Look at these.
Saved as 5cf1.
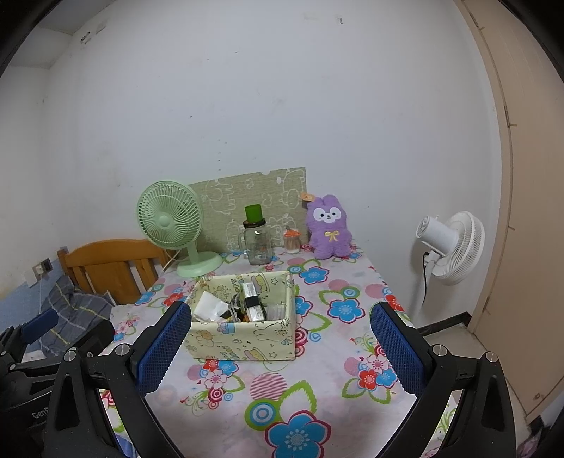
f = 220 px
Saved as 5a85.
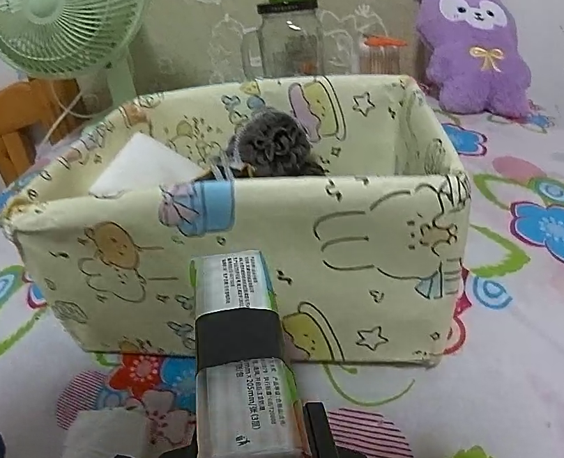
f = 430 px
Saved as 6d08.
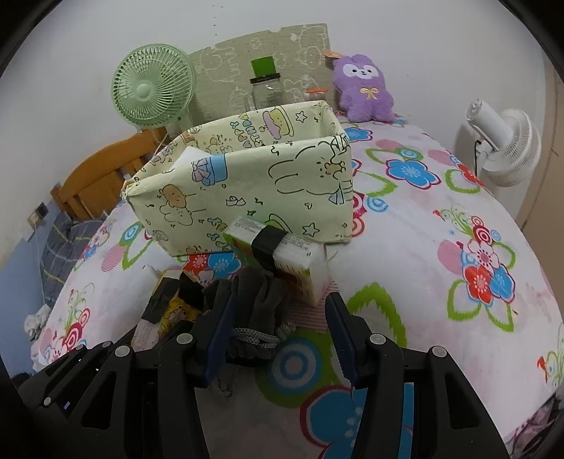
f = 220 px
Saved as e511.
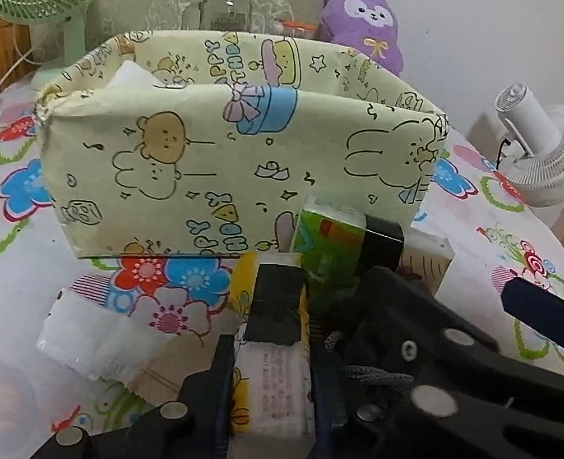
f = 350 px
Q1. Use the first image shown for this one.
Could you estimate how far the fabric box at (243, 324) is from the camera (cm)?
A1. 29.9

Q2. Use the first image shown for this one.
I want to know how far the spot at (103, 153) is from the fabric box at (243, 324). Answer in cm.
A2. 97.3

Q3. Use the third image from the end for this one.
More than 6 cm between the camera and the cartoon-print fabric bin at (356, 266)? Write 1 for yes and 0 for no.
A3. 1

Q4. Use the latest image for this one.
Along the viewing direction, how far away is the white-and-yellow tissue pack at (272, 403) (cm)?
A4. 8.6

